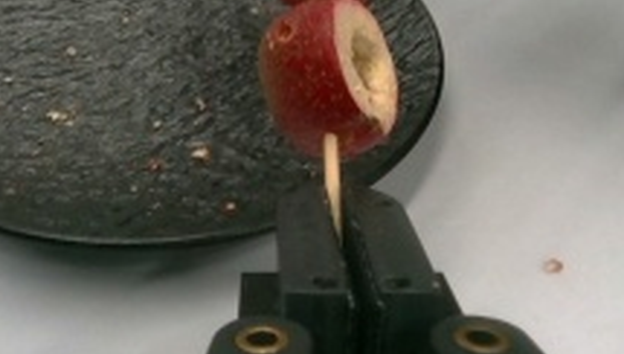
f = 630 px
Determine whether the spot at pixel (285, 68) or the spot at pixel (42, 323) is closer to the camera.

the spot at pixel (285, 68)

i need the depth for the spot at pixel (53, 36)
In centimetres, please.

about 23.9 centimetres

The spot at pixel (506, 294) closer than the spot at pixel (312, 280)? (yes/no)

no

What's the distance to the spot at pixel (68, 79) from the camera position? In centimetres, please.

about 22.3 centimetres

